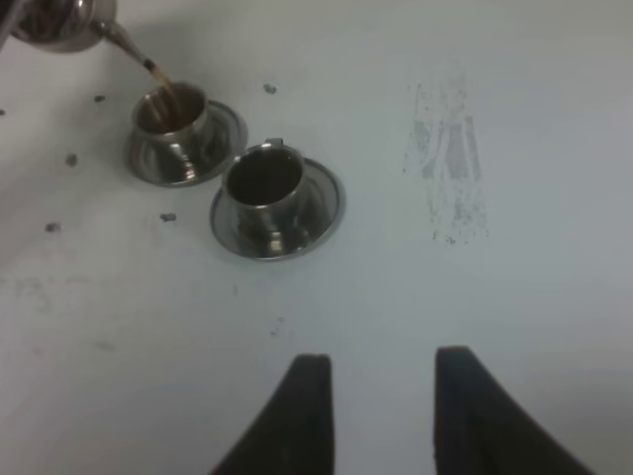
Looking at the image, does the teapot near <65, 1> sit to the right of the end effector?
No
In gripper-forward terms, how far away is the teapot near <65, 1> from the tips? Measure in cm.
32.2 cm
